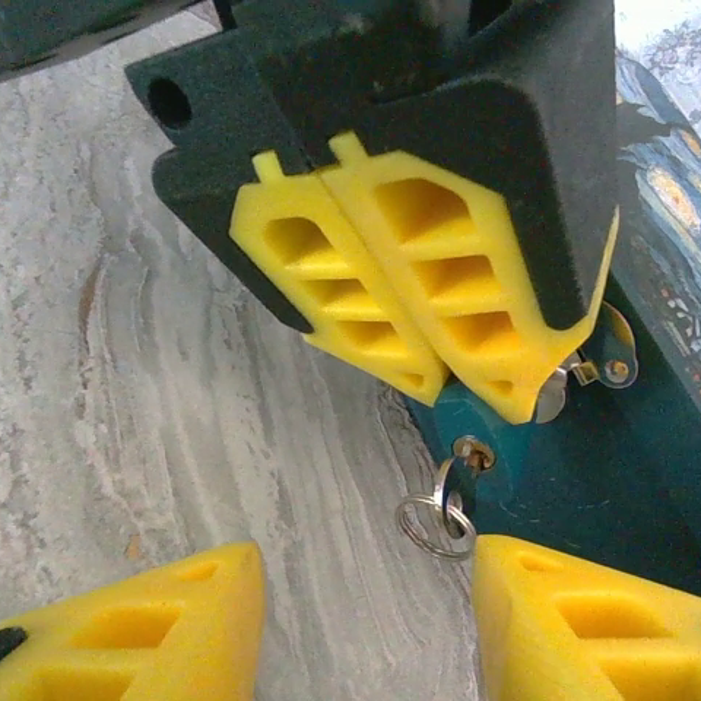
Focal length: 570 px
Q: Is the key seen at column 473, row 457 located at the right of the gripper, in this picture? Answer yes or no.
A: yes
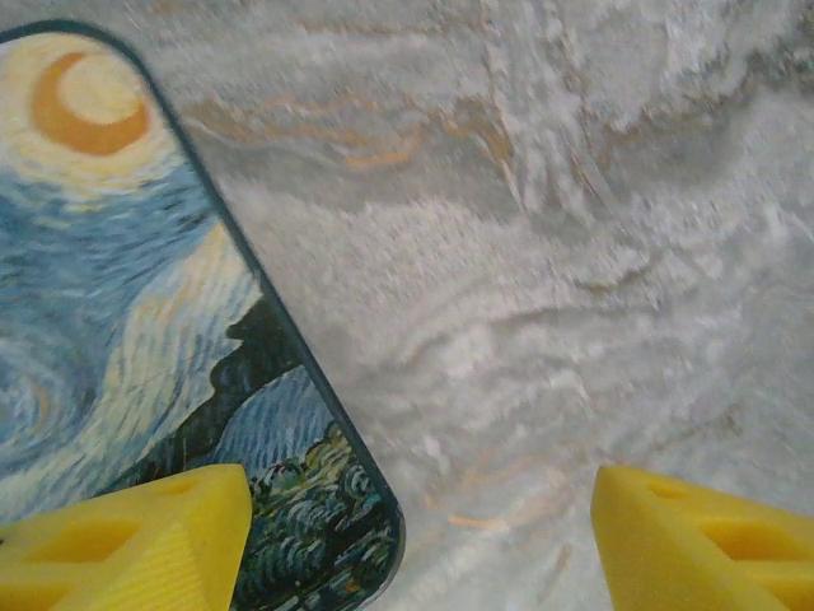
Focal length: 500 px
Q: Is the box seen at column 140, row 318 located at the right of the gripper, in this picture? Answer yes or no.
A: no
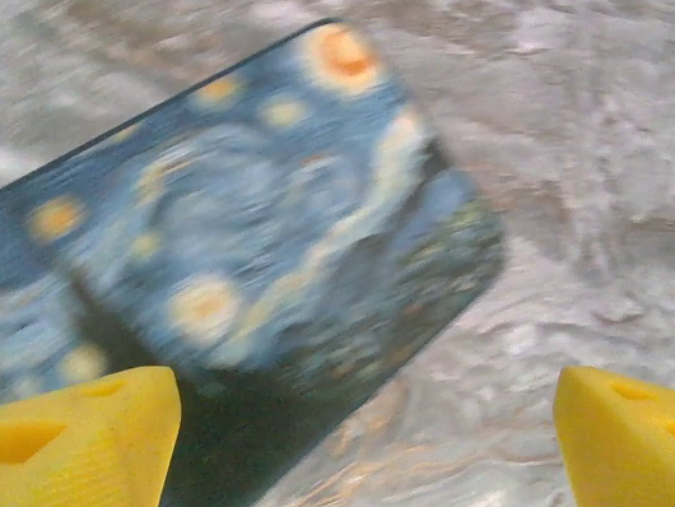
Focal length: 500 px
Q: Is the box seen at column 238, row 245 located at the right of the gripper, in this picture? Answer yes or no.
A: no
